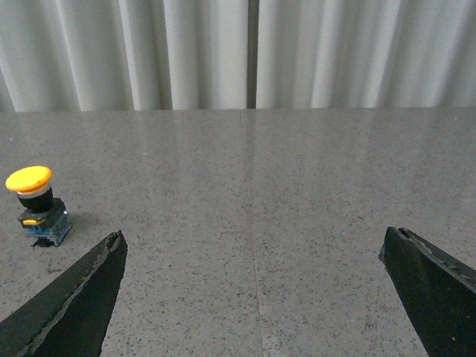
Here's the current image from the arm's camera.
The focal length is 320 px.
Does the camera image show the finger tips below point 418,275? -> no
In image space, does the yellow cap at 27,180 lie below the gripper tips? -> no
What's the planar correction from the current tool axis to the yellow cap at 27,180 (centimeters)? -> 18.4 cm left; 8.5 cm down
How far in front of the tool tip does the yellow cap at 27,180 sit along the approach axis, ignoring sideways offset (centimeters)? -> 16.9 cm
